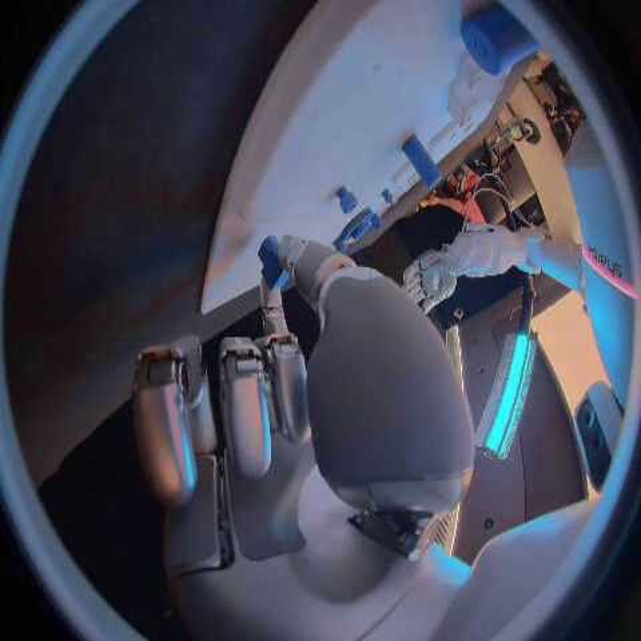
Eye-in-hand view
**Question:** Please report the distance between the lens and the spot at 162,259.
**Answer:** ~80 mm.

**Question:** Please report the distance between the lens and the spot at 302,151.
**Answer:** ~67 mm.

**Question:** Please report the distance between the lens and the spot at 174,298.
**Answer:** ~115 mm.

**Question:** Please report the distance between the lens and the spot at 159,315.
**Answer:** ~114 mm.

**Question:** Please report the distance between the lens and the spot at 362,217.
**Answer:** ~249 mm.

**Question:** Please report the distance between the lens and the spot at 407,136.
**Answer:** ~104 mm.

